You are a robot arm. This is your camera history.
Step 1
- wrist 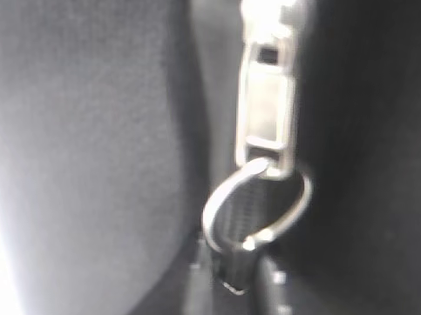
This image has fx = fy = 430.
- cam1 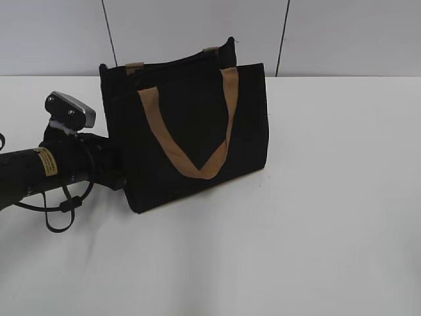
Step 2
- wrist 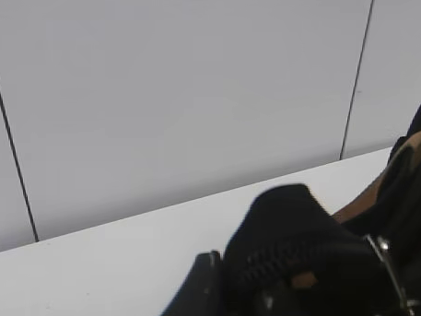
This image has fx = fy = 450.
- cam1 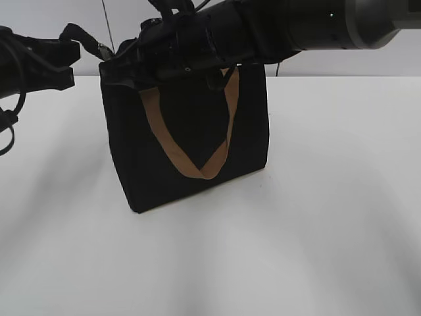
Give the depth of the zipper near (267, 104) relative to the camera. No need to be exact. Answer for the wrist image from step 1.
About 10 cm

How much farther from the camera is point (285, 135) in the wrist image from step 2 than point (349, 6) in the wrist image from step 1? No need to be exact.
45 cm

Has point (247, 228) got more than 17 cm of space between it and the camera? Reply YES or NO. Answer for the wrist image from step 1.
NO

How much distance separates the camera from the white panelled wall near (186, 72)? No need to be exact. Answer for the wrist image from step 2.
About 45 cm

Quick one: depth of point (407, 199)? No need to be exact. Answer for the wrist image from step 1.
About 10 cm

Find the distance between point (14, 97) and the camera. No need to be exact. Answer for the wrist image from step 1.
About 11 cm

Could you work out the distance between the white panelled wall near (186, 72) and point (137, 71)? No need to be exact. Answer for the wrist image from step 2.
About 5 cm

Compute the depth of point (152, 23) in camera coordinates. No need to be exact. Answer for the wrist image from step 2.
About 41 cm

